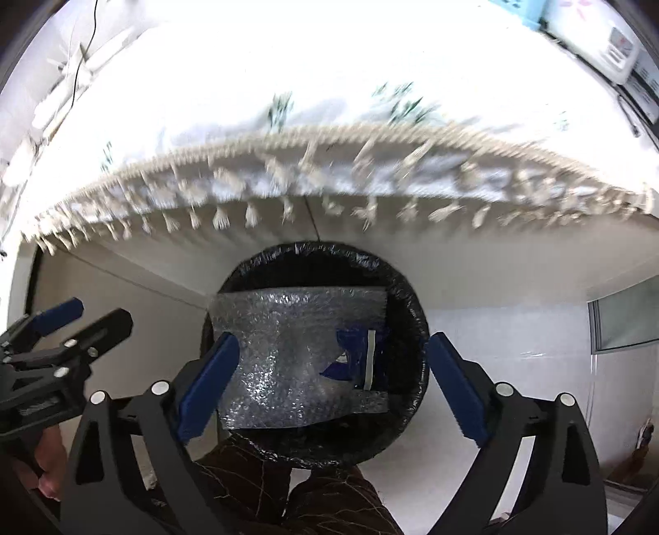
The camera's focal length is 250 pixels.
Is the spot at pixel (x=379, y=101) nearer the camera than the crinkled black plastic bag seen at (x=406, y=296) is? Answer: Yes.
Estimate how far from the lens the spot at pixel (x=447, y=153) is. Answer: 11.9cm or so.
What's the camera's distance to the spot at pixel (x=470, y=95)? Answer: The spot at pixel (x=470, y=95) sits about 9.5cm away.
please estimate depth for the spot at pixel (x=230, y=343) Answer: I'd say 10.5cm.
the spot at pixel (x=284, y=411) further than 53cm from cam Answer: No.
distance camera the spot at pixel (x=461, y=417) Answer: Its depth is about 7.2cm.
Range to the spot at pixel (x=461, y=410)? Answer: The spot at pixel (x=461, y=410) sits about 7.4cm away.
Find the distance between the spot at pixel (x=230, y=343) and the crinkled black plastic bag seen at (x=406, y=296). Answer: Estimated: 21.5cm.
